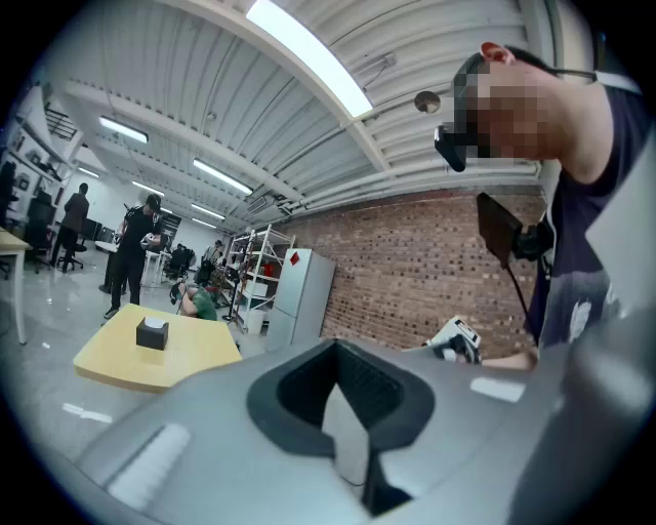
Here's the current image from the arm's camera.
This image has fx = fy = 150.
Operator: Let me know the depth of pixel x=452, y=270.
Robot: 132 cm
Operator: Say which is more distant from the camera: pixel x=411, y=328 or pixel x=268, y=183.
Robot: pixel x=268, y=183
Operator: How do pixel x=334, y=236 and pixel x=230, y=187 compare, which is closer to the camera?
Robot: pixel x=334, y=236
